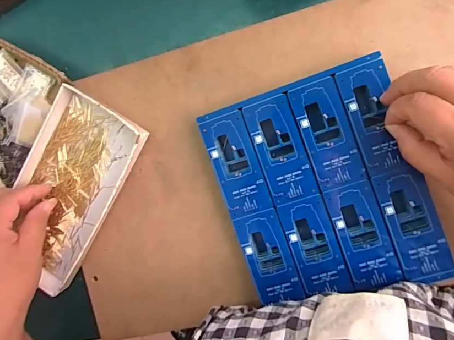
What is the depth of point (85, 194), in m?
0.303
